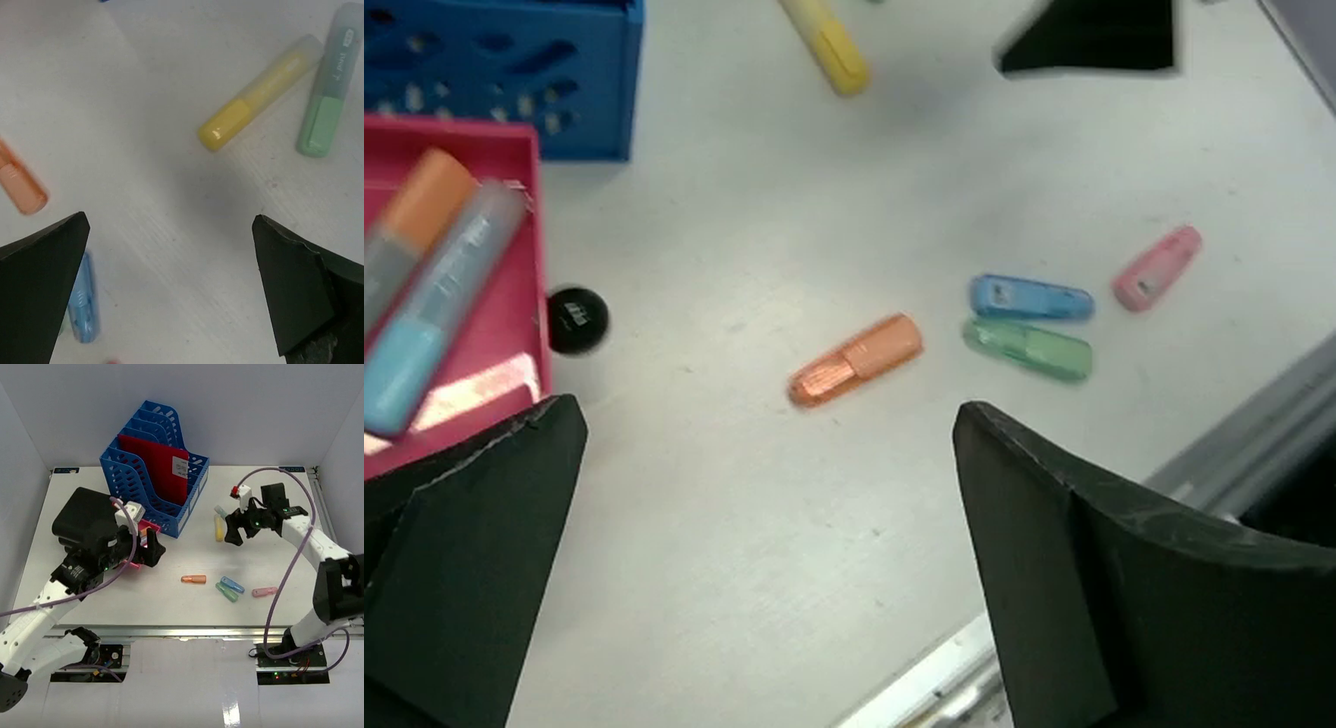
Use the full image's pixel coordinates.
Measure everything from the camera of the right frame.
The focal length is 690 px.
The gripper needs to line up with the orange highlighter at (368, 270); what side-to-side move does that take?
A) right: 0.166 meters
B) left: 0.166 meters
=> B
How much does the wrist need to advance for the fingertips to be even with the blue highlighter at (429, 323)?
A) 0.094 meters
B) 0.169 meters
=> A
Sideways distance, fingertips to the blue highlighter at (429, 323)?
A) right: 0.140 meters
B) left: 0.140 meters
=> B
